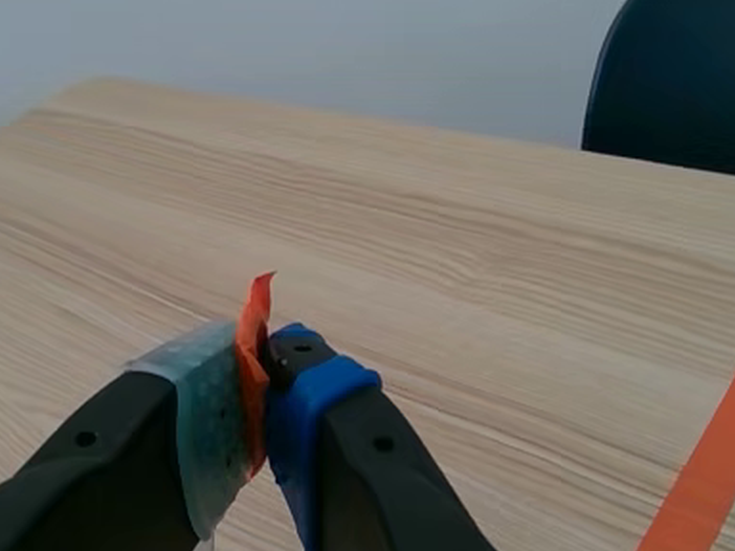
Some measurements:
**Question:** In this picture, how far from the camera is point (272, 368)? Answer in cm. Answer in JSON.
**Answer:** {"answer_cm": 11}

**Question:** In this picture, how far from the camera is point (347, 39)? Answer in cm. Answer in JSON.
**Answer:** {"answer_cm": 97}

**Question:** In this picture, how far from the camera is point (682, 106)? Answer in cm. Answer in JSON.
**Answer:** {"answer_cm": 51}

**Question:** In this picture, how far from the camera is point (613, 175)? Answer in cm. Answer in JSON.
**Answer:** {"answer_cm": 45}

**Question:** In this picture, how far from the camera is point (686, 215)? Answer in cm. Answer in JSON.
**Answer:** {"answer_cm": 41}

